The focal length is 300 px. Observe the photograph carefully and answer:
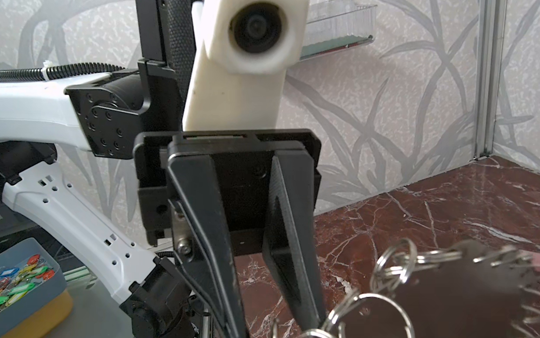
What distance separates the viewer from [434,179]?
69.7 cm

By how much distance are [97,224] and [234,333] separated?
36.7 centimetres

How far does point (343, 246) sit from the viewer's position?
0.578m

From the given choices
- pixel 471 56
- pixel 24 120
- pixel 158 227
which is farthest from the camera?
pixel 471 56

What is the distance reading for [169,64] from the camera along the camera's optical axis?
21.4 cm

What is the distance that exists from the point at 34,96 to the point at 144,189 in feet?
0.600

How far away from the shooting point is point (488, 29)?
0.674m

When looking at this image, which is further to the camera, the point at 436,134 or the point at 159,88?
the point at 436,134

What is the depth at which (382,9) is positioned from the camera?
0.652 m

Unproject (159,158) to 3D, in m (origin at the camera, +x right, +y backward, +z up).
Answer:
(-0.059, -0.157, 0.005)

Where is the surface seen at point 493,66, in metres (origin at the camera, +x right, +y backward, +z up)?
(0.507, -0.695, 0.214)

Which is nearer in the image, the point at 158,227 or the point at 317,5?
the point at 158,227

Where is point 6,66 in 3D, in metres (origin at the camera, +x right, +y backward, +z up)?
(-0.506, -0.583, 0.181)

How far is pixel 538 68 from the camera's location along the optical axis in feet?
2.015

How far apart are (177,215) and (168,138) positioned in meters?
0.038

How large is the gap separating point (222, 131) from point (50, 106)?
0.603ft

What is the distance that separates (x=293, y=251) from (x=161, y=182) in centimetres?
8.6

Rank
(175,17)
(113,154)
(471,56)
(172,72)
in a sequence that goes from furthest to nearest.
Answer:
1. (471,56)
2. (113,154)
3. (172,72)
4. (175,17)

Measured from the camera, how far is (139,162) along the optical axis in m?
0.152

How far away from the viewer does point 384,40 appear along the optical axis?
0.674 m

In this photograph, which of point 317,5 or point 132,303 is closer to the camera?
point 132,303

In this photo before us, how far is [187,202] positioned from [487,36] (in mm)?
808

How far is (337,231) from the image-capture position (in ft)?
2.044
